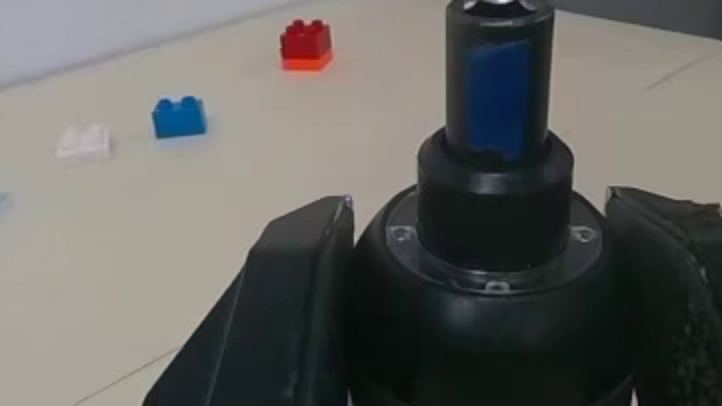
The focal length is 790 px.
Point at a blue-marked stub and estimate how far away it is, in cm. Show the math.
Pixel: (499, 69)
Edge pixels: (499, 45), (499, 153)
Apparent span = 153 − 45 = 108 px
Real span ≈ 1.1 cm
Distance = focal length × real span ÷ apparent span = 790 × 1.1 ÷ 108 = 8.0 cm
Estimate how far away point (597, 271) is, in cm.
8.1
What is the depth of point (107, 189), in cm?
42.6
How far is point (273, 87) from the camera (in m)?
0.55
